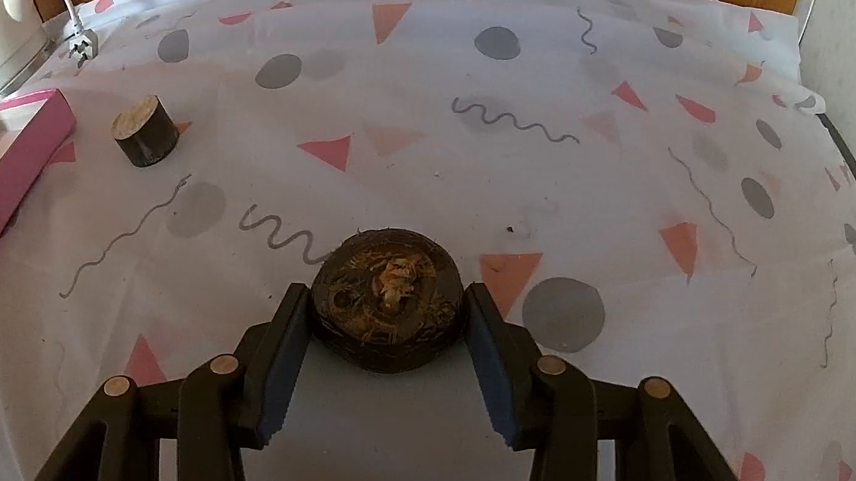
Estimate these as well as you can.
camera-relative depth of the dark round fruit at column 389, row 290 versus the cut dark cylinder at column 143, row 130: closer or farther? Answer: closer
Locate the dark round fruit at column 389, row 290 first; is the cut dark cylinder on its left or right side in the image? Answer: left
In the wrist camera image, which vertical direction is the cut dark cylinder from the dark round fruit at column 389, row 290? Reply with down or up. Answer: up
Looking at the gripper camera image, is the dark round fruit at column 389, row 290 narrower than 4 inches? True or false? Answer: true
